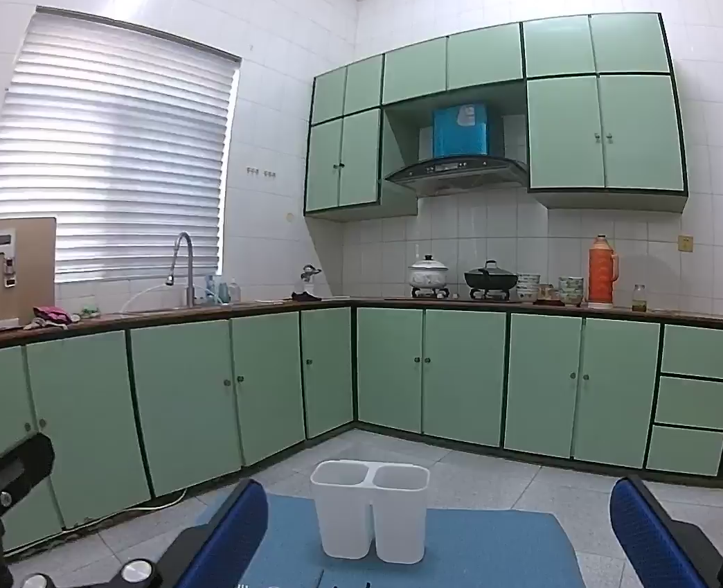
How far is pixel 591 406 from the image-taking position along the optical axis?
5.494 ft

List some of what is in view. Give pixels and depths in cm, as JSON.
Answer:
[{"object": "white two-compartment holder", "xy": [371, 521], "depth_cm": 50.1}, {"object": "blue mat", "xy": [494, 552], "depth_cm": 49.0}, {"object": "orange flask", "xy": [603, 271], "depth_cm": 171.4}]

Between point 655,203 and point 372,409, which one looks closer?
point 655,203

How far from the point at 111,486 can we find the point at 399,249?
7.602ft

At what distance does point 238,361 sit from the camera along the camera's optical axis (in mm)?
1845

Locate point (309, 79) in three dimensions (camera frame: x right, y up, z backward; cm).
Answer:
(-44.8, 161.4, -289.8)

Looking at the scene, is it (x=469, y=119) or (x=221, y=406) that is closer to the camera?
(x=221, y=406)

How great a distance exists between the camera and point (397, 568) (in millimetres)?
474

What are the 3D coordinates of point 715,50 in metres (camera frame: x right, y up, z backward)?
(1.986, 1.637, -1.582)

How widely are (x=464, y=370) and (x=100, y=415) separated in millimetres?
1699

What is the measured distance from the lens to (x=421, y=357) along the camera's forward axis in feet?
7.366

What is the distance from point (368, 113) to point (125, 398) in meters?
2.122

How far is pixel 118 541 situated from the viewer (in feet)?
3.920

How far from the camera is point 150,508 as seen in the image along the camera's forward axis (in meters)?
1.452

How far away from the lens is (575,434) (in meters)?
1.721

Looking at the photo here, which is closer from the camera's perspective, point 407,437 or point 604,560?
point 604,560

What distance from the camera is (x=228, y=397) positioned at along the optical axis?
1.793 metres

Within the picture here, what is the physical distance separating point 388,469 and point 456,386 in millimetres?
1655
